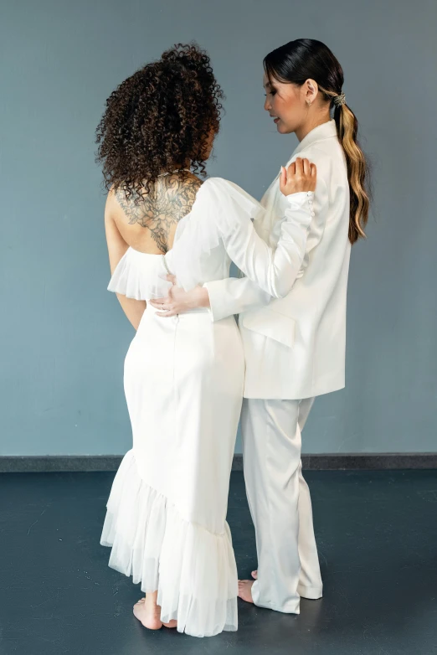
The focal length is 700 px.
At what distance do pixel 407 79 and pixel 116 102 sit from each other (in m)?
2.04

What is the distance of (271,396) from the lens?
2215mm

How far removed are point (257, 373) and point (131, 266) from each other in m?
0.52

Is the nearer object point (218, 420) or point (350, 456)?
point (218, 420)

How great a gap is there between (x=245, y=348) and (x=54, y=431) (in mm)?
1842

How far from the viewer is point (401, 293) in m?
3.72

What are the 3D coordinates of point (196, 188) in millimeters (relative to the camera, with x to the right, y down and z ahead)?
(-64, -399, 2004)

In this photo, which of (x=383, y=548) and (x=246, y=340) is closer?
(x=246, y=340)

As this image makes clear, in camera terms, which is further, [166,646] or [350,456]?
[350,456]

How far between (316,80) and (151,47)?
151cm

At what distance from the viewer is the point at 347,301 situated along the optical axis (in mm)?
3688

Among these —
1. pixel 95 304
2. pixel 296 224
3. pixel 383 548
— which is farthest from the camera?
pixel 95 304

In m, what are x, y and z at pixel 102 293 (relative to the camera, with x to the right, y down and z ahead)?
(-0.60, -0.18, 3.61)

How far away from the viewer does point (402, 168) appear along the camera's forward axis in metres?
3.59

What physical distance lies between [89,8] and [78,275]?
51.2 inches

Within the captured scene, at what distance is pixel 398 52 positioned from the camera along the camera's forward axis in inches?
138

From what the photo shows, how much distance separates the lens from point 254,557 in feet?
9.13

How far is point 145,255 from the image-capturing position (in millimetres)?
2105

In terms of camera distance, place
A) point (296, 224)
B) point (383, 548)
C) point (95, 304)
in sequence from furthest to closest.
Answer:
point (95, 304) > point (383, 548) > point (296, 224)

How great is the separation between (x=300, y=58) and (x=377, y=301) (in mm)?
1793

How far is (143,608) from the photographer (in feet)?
7.65

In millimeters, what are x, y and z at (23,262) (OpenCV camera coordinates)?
(-1000, -333, 3572)

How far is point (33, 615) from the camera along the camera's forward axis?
2326 mm
